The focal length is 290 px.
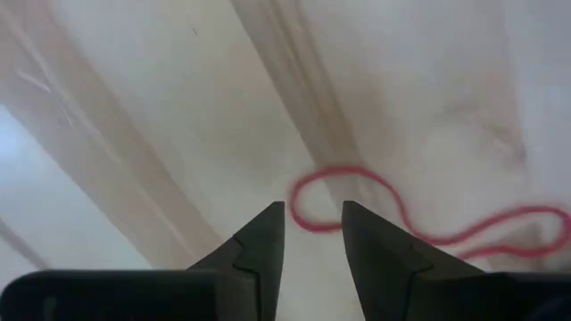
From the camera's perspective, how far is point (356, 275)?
90mm

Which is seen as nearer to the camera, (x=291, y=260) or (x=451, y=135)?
(x=451, y=135)

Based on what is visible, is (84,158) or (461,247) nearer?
(84,158)

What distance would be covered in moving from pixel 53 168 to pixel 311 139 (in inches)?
4.26

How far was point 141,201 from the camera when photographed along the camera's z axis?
128 millimetres

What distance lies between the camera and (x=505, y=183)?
0.140 meters

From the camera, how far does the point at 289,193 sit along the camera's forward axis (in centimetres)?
13.3

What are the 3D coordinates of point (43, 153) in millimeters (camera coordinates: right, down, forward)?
(-99, -4, 116)

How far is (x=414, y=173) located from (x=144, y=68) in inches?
4.81

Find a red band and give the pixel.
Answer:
[346, 189]

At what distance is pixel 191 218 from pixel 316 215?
0.059 m

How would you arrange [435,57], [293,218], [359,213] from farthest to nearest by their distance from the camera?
[293,218] > [435,57] > [359,213]

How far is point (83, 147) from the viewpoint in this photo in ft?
0.382

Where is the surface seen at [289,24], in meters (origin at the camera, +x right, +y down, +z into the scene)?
(0.001, -0.050, 0.105)

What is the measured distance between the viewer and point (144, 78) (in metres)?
0.108

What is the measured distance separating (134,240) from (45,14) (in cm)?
9.6

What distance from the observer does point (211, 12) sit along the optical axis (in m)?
0.101

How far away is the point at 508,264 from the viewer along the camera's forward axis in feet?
0.531
